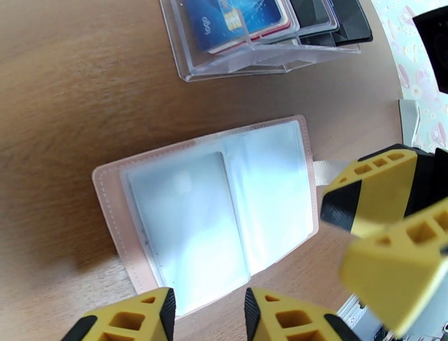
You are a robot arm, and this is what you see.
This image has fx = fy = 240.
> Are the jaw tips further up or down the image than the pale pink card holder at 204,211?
down
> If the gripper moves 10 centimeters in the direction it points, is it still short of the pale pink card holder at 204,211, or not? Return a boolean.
false
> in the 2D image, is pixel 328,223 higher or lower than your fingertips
higher
